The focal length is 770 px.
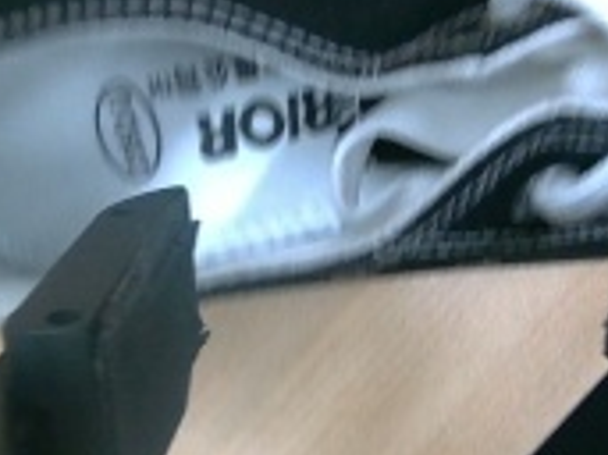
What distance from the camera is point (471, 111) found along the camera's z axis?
12.6 cm

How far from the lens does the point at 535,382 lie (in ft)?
0.590

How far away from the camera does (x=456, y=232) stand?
0.129 m

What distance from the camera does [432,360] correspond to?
7.04 inches

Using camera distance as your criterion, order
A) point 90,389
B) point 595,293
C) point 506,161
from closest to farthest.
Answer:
point 90,389 < point 506,161 < point 595,293

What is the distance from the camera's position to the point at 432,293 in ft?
0.579

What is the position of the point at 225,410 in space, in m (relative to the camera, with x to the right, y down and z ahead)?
(-0.018, 0.043, 0.179)

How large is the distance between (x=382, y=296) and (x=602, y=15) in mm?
83

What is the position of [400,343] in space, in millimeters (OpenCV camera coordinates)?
(23, 27, 178)

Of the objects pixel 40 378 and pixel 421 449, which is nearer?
pixel 40 378

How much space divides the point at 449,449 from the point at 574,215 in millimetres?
80

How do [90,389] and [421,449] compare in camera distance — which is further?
[421,449]

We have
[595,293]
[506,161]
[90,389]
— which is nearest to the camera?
[90,389]

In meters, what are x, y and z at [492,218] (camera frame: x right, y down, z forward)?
(0.032, -0.001, 0.128)

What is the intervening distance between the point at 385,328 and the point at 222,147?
0.201 ft

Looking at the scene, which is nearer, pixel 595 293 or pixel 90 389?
pixel 90 389

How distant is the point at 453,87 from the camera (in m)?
0.126

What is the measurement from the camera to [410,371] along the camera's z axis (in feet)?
0.587

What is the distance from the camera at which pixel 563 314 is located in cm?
17.8

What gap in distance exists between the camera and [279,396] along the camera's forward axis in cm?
17.9

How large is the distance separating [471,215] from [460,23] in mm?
31

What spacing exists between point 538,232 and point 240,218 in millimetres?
54

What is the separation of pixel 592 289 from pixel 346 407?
0.210 feet
